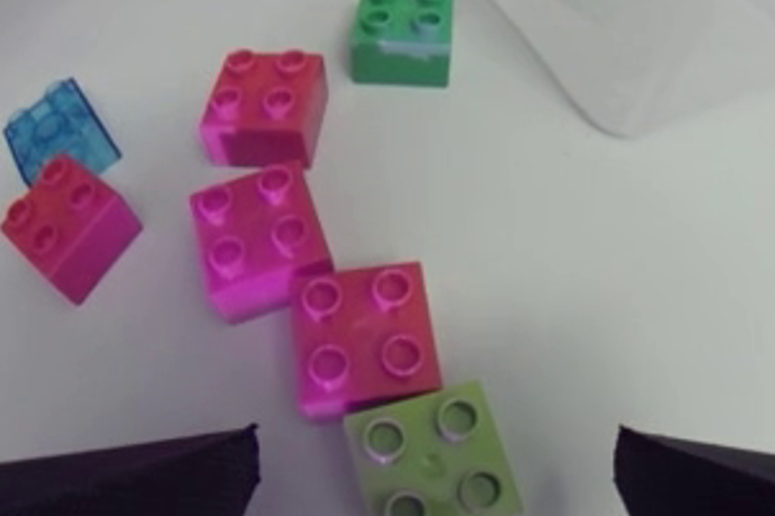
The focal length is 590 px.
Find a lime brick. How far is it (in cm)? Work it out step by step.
Position in the image: (445, 473)
Endpoints: (360, 486), (500, 446)
Size in pixels = √((500 - 360)² + (486 - 446)²) = 146 px
Physical size ≈ 3.1 cm
Depth = focal length · physical size / size in pixels = 590 · 3.1 / 146 = 12.5 cm
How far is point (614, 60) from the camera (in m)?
0.197
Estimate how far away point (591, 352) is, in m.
0.152
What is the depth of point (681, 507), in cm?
7.9
